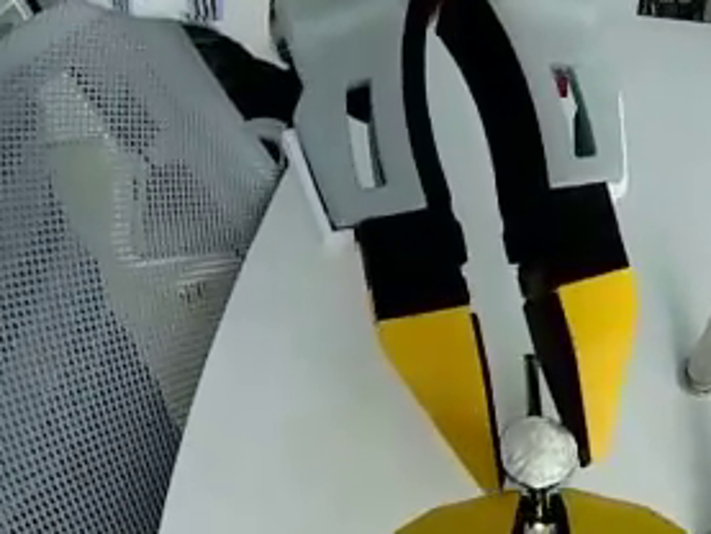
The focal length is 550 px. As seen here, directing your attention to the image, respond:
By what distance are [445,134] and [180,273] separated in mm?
182

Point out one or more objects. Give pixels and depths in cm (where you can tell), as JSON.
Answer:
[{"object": "clamped pin", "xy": [542, 453], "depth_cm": 11.8}, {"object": "cotter pin", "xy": [537, 519]}]

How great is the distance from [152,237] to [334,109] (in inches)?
7.29

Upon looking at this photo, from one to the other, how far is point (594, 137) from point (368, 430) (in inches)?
5.43

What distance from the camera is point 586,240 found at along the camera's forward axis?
11.7 centimetres

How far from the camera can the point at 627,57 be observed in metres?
0.39

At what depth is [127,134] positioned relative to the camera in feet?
0.87

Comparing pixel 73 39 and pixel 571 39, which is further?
pixel 73 39

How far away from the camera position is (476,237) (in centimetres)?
26.7

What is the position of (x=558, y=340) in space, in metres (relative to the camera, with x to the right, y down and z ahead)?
(0.046, 0.017, 0.117)

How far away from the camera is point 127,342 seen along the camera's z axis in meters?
0.25

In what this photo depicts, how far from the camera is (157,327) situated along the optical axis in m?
0.27

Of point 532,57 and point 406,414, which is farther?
point 406,414

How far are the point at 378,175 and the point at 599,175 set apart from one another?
0.173ft

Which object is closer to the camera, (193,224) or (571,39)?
(571,39)

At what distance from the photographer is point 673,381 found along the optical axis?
18.8cm

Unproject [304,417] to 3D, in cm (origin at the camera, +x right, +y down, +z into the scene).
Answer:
(-2.3, 6.0, 21.4)

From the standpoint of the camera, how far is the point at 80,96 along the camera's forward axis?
0.24 meters
